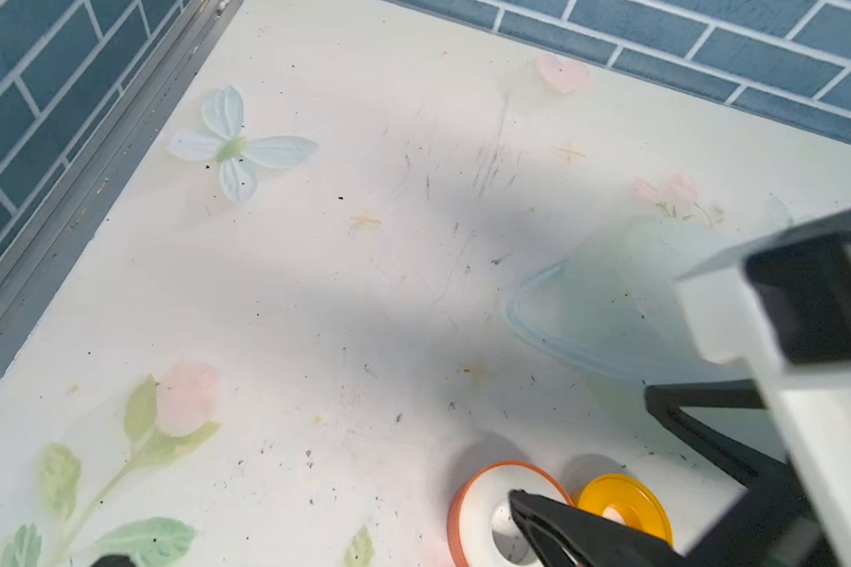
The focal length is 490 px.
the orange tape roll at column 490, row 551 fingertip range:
20.6 cm.
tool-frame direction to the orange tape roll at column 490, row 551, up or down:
Down.
